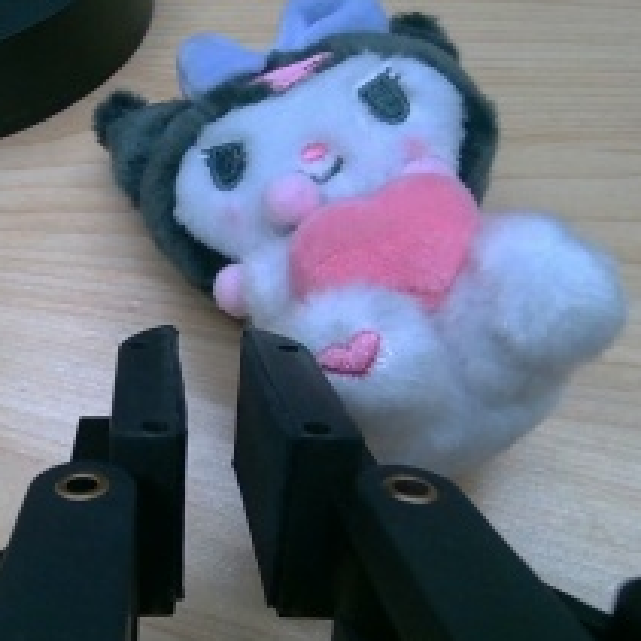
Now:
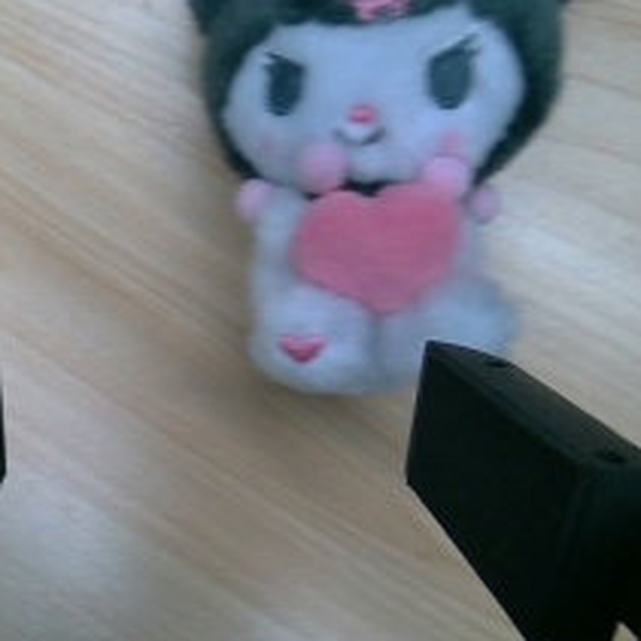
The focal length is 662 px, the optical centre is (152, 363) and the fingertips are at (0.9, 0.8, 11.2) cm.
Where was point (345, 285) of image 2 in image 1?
[372, 270]
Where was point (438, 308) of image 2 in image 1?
[498, 250]
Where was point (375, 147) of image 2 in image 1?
[340, 175]
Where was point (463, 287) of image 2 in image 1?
[515, 222]
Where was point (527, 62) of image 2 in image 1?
[449, 77]
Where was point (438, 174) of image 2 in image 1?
[419, 169]
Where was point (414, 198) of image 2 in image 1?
[408, 175]
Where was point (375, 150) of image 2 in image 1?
[341, 178]
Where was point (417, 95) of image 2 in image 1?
[360, 116]
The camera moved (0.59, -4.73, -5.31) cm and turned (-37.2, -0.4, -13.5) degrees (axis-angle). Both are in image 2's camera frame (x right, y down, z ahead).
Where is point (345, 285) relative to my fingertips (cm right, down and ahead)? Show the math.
Match in image 1: (372, 270)
Lens distortion: small
Without the rotation = (372, 270) rotated by (37.2, 0.4, 13.5) degrees = (542, -207)
Shift in y = -207 − 285 = -492 px
Pixels from centre = -207 − 363 = -570 px
Depth = (focal length × move down − pixels from centre × move ahead) ÷ shift = (662 × (-4.73) − (-570) × (-5.31)) ÷ (-492) = (-3131.26 − 3026.7) ÷ (-492) = -6157.96 ÷ (-492) = 12.5 cm
Right of the camera = (x − centre x) × depth ÷ focal length = (345 − 152) × 12.5 ÷ 662 = 3.6 cm
Down from the camera = (y − centre y) × depth ÷ focal length = (285 − 363) × 12.5 ÷ 662 = -1.5 cm
From the fingertips = (right, down, depth) − fingertips = (3.6, -1.5, 12.5) − (0.9, 0.8, 11.2) = (2.7, -2.3, 1.3) cm
Between the fingers? no
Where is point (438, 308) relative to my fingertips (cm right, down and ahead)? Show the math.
Match in image 1: (498, 250)
Lens distortion: small
Without the rotation = (498, 250) rotated by (37.2, 0.4, 13.5) degrees = (719, -195)
Shift in y = -195 − 308 = -503 px
Pixels from centre = -195 − 363 = -558 px
Depth = (focal length × move down − pixels from centre × move ahead) ÷ shift = (662 × (-4.73) − (-558) × (-5.31)) ÷ (-503) = (-3131.26 − 2962.98) ÷ (-503) = -6094.24 ÷ (-503) = 12.1 cm
Right of the camera = (x − centre x) × depth ÷ focal length = (438 − 152) × 12.1 ÷ 662 = 5.2 cm
Down from the camera = (y − centre y) × depth ÷ focal length = (308 − 363) × 12.1 ÷ 662 = -1.0 cm
From the fingertips = (right, down, depth) − fingertips = (5.2, -1.0, 12.1) − (0.9, 0.8, 11.2) = (4.3, -1.8, 0.9) cm
Between the fingers? maybe
